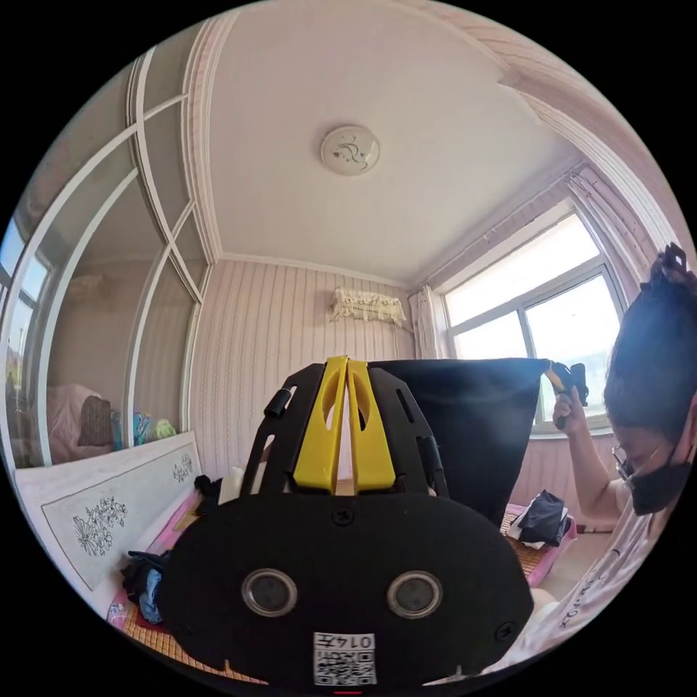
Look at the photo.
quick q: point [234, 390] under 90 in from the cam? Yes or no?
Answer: yes
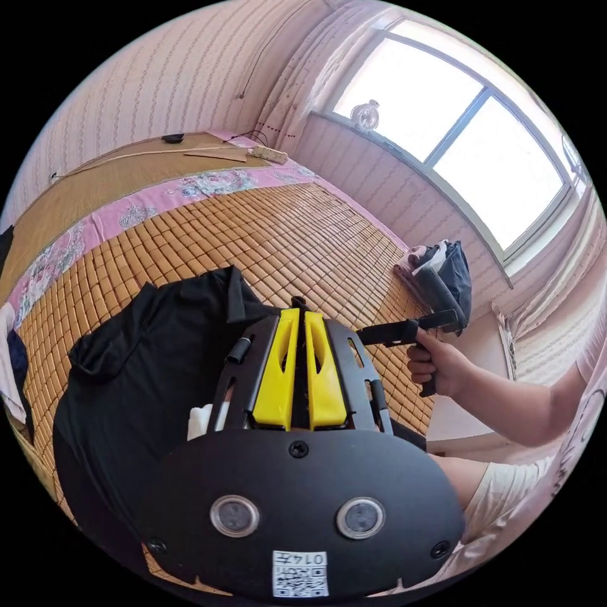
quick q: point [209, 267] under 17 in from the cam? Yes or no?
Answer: yes
